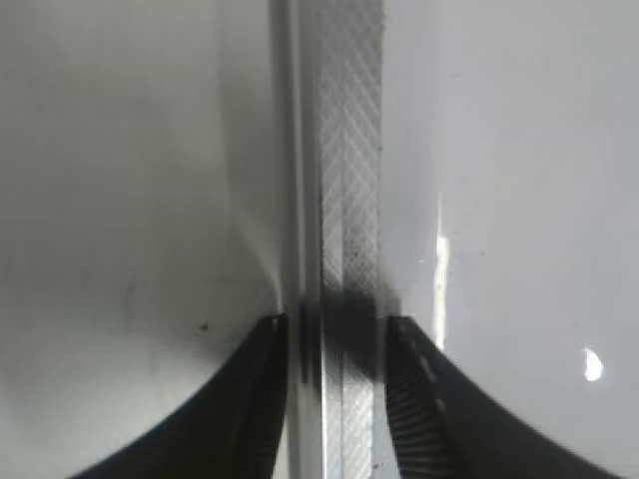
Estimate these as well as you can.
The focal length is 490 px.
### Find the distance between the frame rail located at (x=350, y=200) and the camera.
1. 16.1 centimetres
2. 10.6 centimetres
2.

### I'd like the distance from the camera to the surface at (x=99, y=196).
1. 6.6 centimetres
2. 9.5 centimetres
2.

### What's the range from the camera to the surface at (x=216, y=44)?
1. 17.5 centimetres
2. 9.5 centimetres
2.

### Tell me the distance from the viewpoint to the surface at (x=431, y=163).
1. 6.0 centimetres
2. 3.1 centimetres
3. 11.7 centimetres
3.

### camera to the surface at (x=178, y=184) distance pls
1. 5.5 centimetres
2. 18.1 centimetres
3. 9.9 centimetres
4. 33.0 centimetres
3.

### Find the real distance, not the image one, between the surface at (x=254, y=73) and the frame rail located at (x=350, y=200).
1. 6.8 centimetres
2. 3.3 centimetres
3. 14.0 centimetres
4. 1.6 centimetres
2.

